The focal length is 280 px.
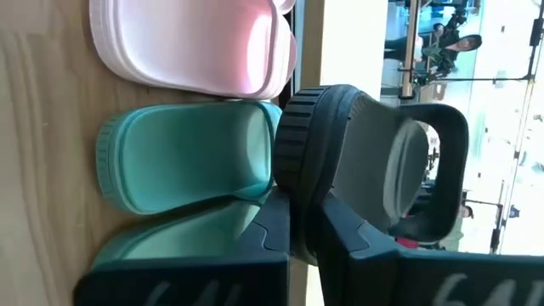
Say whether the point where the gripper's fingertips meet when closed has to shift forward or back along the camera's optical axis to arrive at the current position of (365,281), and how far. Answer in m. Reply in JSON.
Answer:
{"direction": "back", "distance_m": 0.053}

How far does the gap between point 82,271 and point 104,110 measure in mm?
190

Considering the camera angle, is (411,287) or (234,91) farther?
(234,91)

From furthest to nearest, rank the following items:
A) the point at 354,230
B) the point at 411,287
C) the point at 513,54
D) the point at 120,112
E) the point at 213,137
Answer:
1. the point at 513,54
2. the point at 213,137
3. the point at 120,112
4. the point at 354,230
5. the point at 411,287

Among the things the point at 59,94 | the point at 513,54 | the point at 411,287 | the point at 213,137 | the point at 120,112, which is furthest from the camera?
the point at 513,54

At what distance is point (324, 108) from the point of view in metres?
0.108

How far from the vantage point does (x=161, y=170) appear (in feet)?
0.667

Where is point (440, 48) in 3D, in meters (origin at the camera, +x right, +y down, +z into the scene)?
(1.595, -1.020, 2.658)

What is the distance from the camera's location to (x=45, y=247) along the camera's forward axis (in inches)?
6.71

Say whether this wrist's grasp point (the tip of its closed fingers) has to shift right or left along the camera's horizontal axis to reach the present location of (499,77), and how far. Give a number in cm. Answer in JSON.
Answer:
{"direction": "right", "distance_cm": 249.9}

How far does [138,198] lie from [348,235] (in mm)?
160

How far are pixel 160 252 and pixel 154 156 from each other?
81 mm

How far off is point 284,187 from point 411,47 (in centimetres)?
279.7

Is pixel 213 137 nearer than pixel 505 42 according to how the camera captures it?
Yes

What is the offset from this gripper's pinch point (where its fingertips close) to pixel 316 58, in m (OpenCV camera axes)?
(0.010, -0.068, 0.033)

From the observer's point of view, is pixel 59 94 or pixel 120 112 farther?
pixel 120 112

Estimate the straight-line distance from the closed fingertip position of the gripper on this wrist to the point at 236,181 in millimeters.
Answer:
185

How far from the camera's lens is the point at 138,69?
0.179m

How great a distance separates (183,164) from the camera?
0.222 metres

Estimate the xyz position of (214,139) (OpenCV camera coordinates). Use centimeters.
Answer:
(-5.7, -1.3, 25.3)

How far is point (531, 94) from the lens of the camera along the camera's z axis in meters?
3.065

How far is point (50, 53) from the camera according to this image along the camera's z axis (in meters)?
0.161

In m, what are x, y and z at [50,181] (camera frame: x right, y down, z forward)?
(-0.140, 0.017, 0.168)

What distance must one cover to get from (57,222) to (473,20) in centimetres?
391.7

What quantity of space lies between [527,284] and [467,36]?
358.4cm

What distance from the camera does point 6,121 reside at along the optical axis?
0.148 m

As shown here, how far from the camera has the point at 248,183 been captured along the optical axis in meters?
0.308
